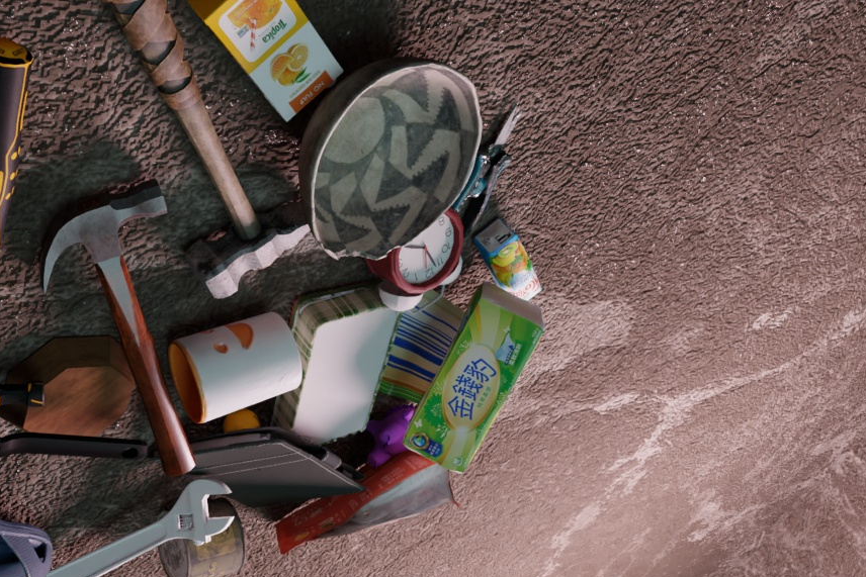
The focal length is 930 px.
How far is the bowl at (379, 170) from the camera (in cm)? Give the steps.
Edge pixels: (383, 60), (382, 256)
Actual span ≈ 16.5 cm
Span in the image = sqrt((383 - 382)^2 + (256 - 60)^2) = 196 px
Depth = focal length * actual span / span in the image = 930 * 16.5 / 196 = 78.3 cm
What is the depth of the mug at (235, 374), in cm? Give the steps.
Edge pixels: (175, 387), (297, 346)
Actual span ≈ 12.4 cm
Span in the image = sqrt((297 - 175)^2 + (387 - 346)^2) = 129 px
Depth = focal length * actual span / span in the image = 930 * 12.4 / 129 = 89.4 cm
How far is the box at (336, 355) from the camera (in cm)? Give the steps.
Edge pixels: (362, 287), (317, 443)
Actual span ≈ 17.6 cm
Span in the image = sqrt((362 - 317)^2 + (443 - 287)^2) = 162 px
Depth = focal length * actual span / span in the image = 930 * 17.6 / 162 = 101.0 cm
